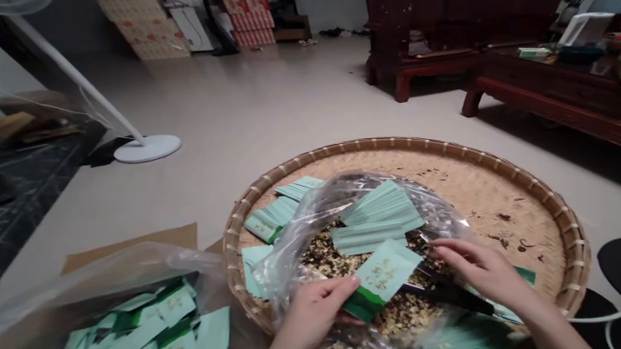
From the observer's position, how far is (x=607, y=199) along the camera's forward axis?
955 mm

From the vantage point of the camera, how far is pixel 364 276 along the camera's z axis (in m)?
0.310

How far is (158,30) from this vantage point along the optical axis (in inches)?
155.85

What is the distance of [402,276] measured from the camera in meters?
0.300

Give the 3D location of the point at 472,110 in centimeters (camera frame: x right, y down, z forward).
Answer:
(111.3, -58.8, 159.1)

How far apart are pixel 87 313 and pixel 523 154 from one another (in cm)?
197.0

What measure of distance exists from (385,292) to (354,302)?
0.040 meters

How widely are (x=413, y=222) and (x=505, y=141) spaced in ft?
5.216

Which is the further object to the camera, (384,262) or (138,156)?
(138,156)

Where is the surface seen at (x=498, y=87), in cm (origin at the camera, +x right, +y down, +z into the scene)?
(110.2, -67.6, 131.8)

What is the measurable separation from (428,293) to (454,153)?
498mm

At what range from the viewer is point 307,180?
735 mm

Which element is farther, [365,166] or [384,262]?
[365,166]

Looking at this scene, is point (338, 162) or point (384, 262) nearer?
point (384, 262)

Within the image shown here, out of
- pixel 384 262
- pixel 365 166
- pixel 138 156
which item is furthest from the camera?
pixel 138 156

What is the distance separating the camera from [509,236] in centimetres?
45.6

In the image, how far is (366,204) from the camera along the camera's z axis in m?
0.436

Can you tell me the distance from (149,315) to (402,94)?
1.990 meters

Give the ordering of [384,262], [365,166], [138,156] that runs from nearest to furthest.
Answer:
[384,262] < [365,166] < [138,156]

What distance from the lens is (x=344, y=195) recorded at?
1.545ft

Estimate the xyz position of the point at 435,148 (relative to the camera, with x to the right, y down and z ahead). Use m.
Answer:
(0.366, -0.100, 0.698)

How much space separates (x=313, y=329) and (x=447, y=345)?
0.611 ft

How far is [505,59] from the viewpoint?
1306 millimetres
